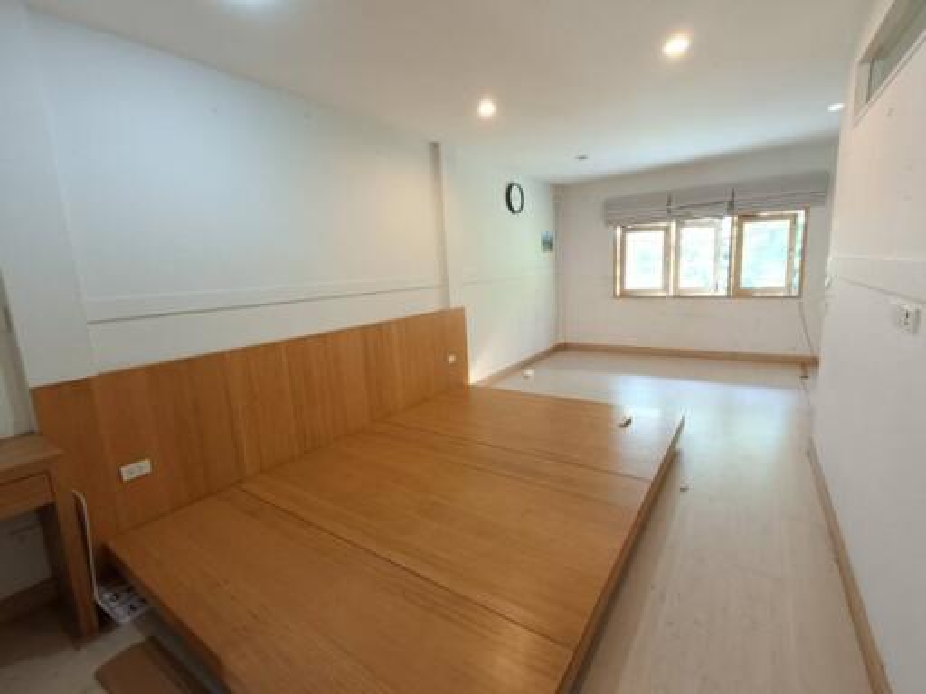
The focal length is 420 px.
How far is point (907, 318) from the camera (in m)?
1.29
